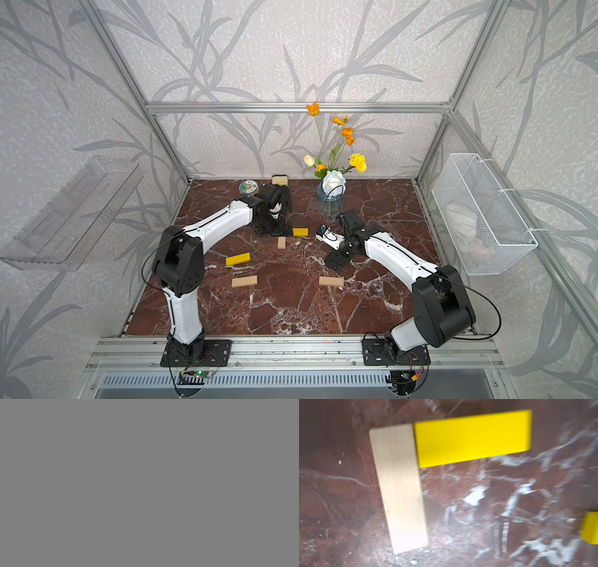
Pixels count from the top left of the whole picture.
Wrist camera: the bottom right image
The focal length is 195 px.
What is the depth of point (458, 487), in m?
0.168
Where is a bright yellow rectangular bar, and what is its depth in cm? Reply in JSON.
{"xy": [473, 438], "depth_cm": 14.5}
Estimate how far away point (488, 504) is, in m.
0.179
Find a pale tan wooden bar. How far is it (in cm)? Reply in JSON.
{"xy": [400, 488], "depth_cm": 14.1}
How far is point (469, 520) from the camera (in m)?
0.178
